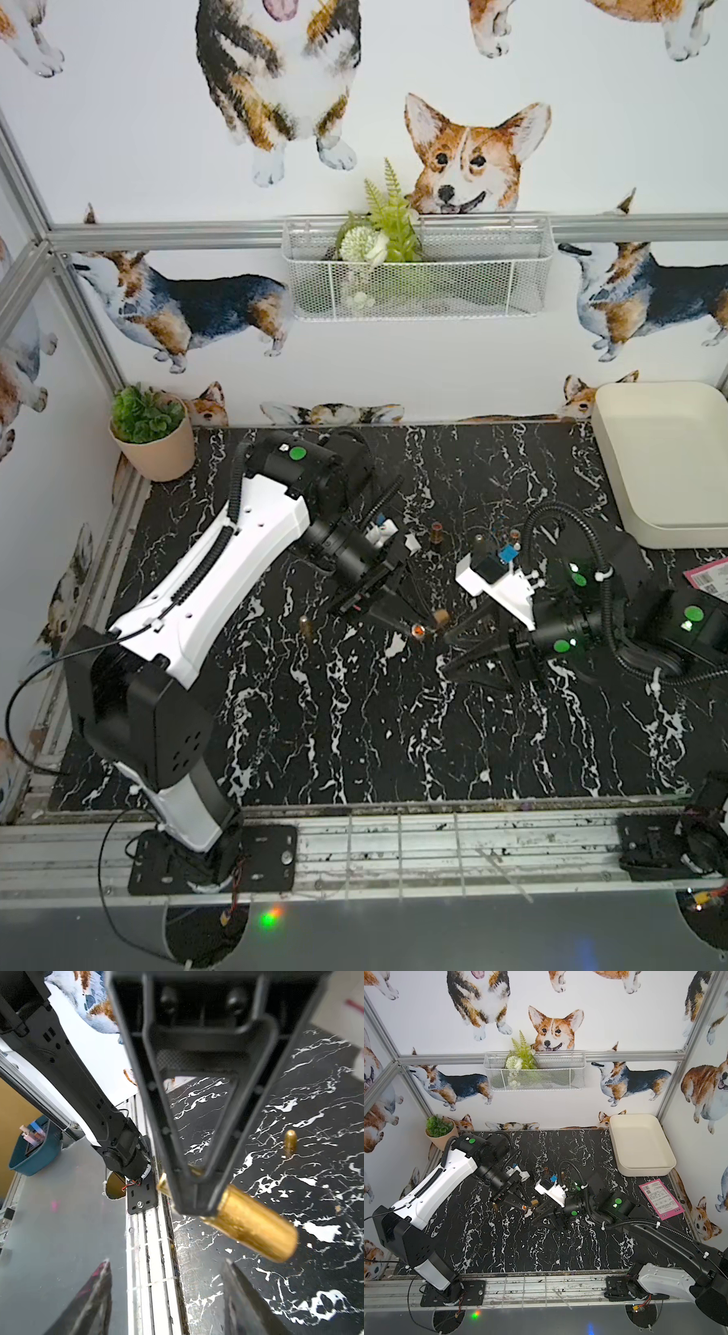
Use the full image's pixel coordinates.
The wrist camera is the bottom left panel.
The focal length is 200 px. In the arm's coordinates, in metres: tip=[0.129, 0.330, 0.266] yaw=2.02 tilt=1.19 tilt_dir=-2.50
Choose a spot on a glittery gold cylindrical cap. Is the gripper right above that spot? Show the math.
Glittery gold cylindrical cap: at (253, 1223)
Where the gripper would land: (247, 1312)
Offset right in the picture ~ 0.042 m
Offset up in the picture ~ 0.011 m
Picture right, in the arm's axes = (cos(yaw), sin(yaw)) = (cos(2.02), sin(2.02)) = (-0.434, 0.901)
Picture up, in the arm's axes = (-sin(yaw), cos(yaw)) = (-0.901, -0.434)
Move = offset right * picture right + offset up * picture up = 0.042 * (-0.434, 0.901) + 0.011 * (-0.901, -0.434) = (-0.028, 0.033) m
Target = tip + move = (0.129, 0.330) + (-0.028, 0.033) = (0.101, 0.363) m
Distance to move = sqrt((-0.028)**2 + 0.033**2) = 0.043 m
Lined up (within 0.02 m)? 0.043 >= 0.02, so no
